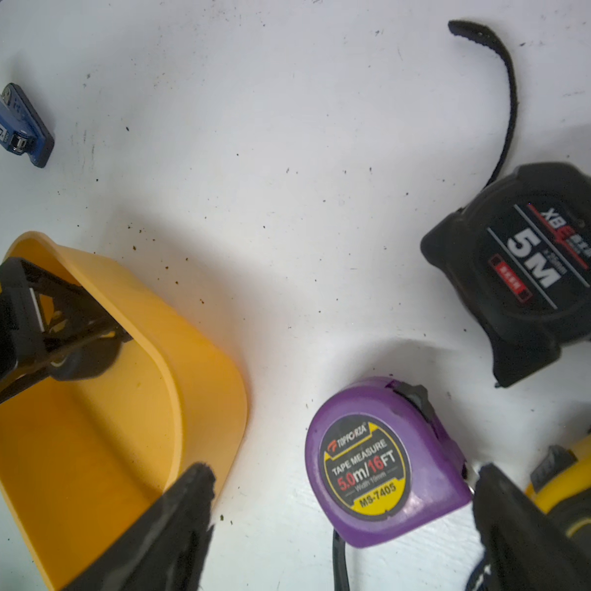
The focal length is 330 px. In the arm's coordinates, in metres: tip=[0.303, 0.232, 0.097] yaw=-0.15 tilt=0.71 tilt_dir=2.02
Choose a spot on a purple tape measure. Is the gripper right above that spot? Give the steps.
Purple tape measure: at (387, 469)
Where the gripper would land: (396, 428)
Gap right in the image ≈ -0.004 m
Gap up in the image ≈ -0.017 m
Image right, in the arm's axes = (cos(yaw), sin(yaw)) = (cos(-0.15), sin(-0.15)) = (0.989, -0.149)
Image up, in the arm's axes = (-sin(yaw), cos(yaw)) = (0.149, 0.989)
Move = gap right × image right + gap up × image up = -0.004 × (0.989, -0.149) + (-0.017) × (0.149, 0.989) = (-0.006, -0.016) m
New position = tip + move = (0.303, 0.232) + (-0.006, -0.016) = (0.297, 0.216) m
Length of the move = √((-0.006)² + (-0.016)²) = 0.017 m
Lined up (within 0.02 m)? 0.017 < 0.02, so yes
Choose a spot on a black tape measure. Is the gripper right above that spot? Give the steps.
Black tape measure: at (541, 255)
Where the gripper would land: (396, 428)
Gap right in the image ≈ 0.059 m
Gap up in the image ≈ 0.067 m
Image right, in the arm's axes = (cos(yaw), sin(yaw)) = (cos(-0.15), sin(-0.15)) = (0.989, -0.149)
Image up, in the arm's axes = (-sin(yaw), cos(yaw)) = (0.149, 0.989)
Move = gap right × image right + gap up × image up = 0.059 × (0.989, -0.149) + 0.067 × (0.149, 0.989) = (0.068, 0.057) m
New position = tip + move = (0.303, 0.232) + (0.068, 0.057) = (0.371, 0.289) m
Length of the move = √(0.068² + 0.057²) = 0.089 m
Lined up (within 0.02 m)? 0.089 ≥ 0.02, so no
